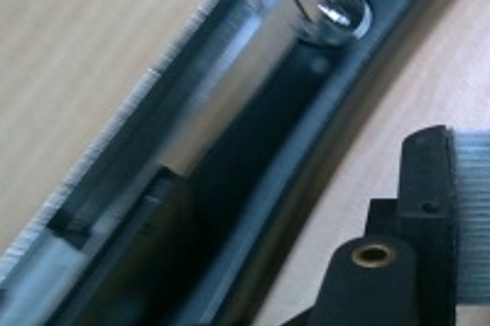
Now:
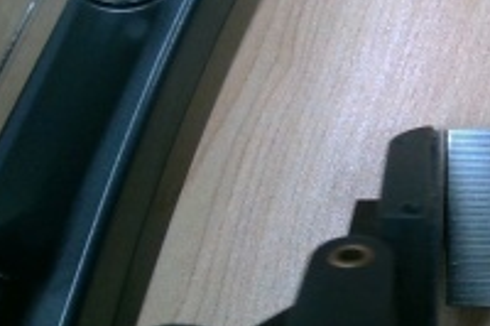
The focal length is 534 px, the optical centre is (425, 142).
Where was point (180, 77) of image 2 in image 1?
[347, 106]
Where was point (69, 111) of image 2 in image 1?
[267, 117]
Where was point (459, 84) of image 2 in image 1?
out of view
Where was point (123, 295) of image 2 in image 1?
[268, 264]
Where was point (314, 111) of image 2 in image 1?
hidden
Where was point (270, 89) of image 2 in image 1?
[408, 127]
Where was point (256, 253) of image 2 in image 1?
hidden
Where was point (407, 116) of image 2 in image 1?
out of view
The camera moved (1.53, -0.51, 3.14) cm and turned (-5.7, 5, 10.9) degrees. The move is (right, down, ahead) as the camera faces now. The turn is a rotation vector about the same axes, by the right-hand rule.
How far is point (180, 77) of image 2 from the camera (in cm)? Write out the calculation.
Match in image 1: (347, 106)
Lens distortion: small
Without the rotation = (347, 106) rotated by (5.7, -5, -10.9) degrees = (287, 72)
Parallax in x = 287 - 180 = 107 px
Pixels from centre = 287 - 425 = -138 px
Depth = (focal length · move right - pixels from centre · move ahead) / parallax = (534 · 1.53 - (-138) · 3.14) / 107 = (817.02 - (-433.32)) / 107 = 1250.34 / 107 = 11.7 cm
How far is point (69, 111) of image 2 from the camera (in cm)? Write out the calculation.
Match in image 1: (267, 117)
Lens distortion: small
Without the rotation = (267, 117) rotated by (5.7, -5, -10.9) degrees = (207, 98)
Parallax in x = 207 - 69 = 138 px
Pixels from centre = 207 - 425 = -218 px
Depth = (focal length · move right - pixels from centre · move ahead) / parallax = (534 · 1.53 - (-218) · 3.14) / 138 = (817.02 - (-684.52)) / 138 = 1501.54 / 138 = 10.9 cm
